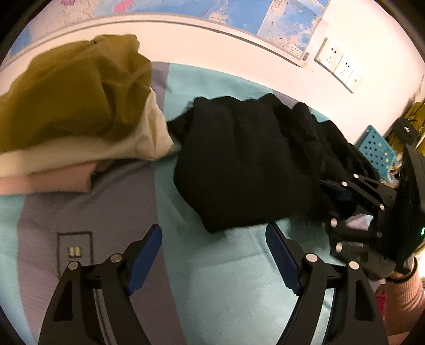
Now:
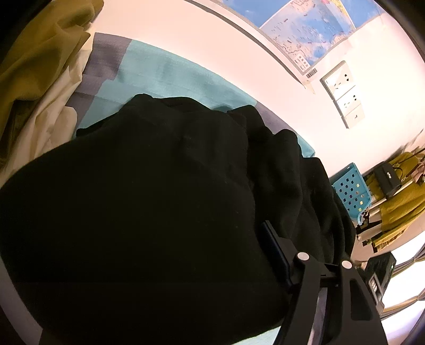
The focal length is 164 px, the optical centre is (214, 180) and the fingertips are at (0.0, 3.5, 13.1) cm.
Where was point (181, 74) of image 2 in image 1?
[214, 81]
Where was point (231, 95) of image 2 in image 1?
[252, 89]
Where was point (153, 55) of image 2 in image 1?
[190, 72]
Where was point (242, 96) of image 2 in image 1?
[261, 88]
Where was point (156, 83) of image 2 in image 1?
[199, 91]
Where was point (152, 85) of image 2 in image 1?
[197, 92]
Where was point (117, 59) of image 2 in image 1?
[163, 79]
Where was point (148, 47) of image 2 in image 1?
[184, 66]
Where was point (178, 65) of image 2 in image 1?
[209, 76]
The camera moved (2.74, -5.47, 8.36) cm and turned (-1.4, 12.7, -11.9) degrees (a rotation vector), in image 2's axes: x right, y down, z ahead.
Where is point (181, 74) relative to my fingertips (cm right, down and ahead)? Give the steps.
In image 1: (214, 81)
Lens distortion: too large to triangulate
Depth ≈ 20.8 cm
Right of the camera ≈ -4.9 cm
Down from the camera ≈ -16.1 cm
From the fingertips = (right, down, depth) - fingertips = (-4.9, -16.1, 20.8) - (0.0, 3.5, 13.1) = (-4.9, -19.6, 7.7) cm
Is that point where the fingertips would close? no
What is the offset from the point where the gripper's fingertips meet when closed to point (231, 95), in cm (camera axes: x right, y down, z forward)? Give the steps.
In image 1: (252, 89)
Lens distortion: too large to triangulate
Depth ≈ 26.0 cm
Right of the camera ≈ 3.1 cm
Down from the camera ≈ -14.9 cm
From the fingertips = (right, down, depth) - fingertips = (3.1, -14.9, 26.0) - (0.0, 3.5, 13.1) = (3.1, -18.4, 12.9) cm
Is that point where the fingertips would close? no
